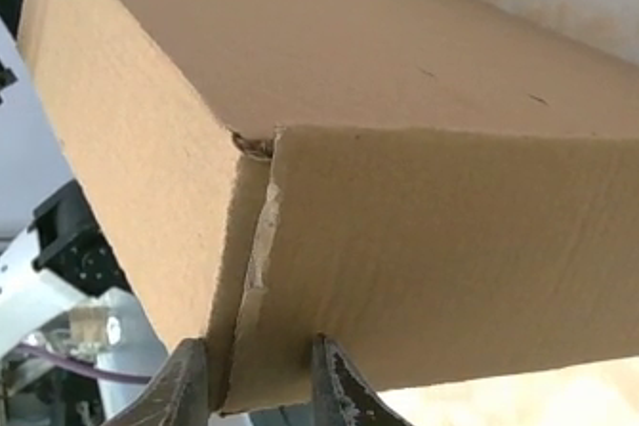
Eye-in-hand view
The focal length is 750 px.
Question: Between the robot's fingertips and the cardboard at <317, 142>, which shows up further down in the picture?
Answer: the robot's fingertips

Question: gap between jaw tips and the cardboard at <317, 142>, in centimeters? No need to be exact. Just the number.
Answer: 5

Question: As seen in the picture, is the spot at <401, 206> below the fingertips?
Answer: no

